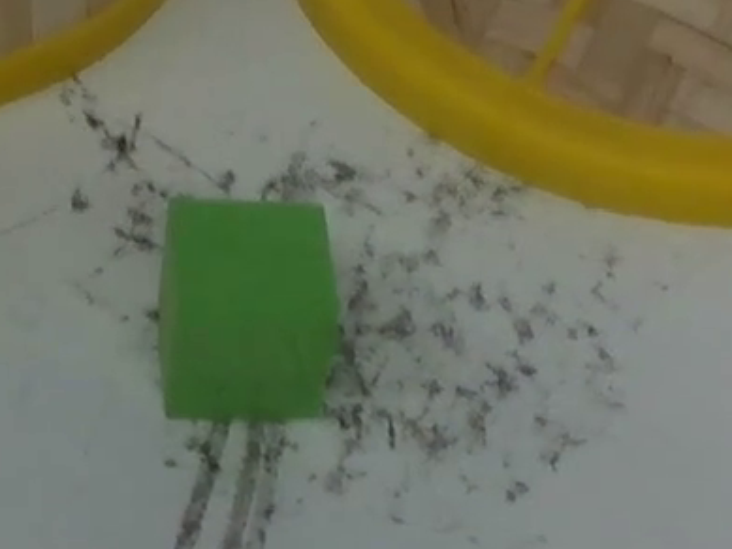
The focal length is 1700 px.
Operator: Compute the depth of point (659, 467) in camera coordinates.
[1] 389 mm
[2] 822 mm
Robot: 1
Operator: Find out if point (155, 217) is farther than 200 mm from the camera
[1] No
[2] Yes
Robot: 2
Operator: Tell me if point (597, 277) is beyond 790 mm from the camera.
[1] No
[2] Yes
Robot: 1
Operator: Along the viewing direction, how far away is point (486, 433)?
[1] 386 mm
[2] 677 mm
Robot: 1
